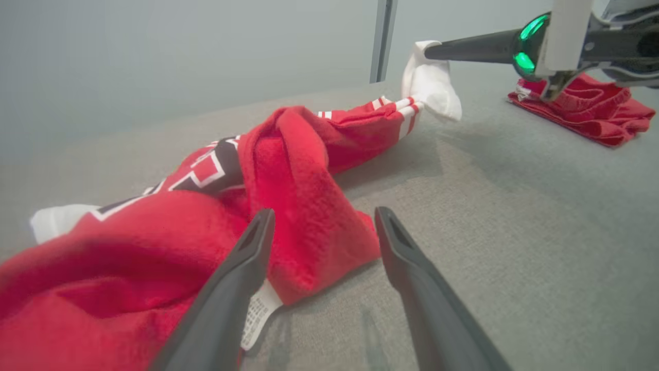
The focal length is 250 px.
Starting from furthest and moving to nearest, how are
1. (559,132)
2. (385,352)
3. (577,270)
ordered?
(559,132)
(577,270)
(385,352)

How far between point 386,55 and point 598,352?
0.788 m

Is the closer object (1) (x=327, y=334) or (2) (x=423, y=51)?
(1) (x=327, y=334)

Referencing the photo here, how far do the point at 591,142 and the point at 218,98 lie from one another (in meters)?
0.698

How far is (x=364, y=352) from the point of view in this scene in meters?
0.140

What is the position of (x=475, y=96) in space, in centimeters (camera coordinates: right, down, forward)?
(23.3, -13.1, 40.1)

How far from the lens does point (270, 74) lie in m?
0.655

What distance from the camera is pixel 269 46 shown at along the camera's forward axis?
24.13 inches

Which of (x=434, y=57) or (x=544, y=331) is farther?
(x=434, y=57)

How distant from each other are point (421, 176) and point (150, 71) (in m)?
0.590

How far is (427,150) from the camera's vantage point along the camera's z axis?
27.4 centimetres

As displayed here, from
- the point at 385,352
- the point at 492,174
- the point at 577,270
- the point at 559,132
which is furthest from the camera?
the point at 559,132

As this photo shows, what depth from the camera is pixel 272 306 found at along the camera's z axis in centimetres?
14.6

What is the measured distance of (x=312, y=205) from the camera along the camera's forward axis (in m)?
0.138

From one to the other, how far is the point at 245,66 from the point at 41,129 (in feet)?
1.436

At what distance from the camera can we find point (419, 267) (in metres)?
0.071

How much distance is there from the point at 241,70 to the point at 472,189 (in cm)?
58.2

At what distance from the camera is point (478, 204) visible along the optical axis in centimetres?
21.7

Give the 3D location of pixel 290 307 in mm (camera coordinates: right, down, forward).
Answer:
(-22, 77, 153)

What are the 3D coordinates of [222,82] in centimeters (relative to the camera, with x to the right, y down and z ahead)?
(-25.3, -23.2, 61.2)

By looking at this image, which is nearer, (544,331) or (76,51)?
(544,331)

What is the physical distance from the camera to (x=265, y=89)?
67.1 centimetres

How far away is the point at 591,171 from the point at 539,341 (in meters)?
0.219
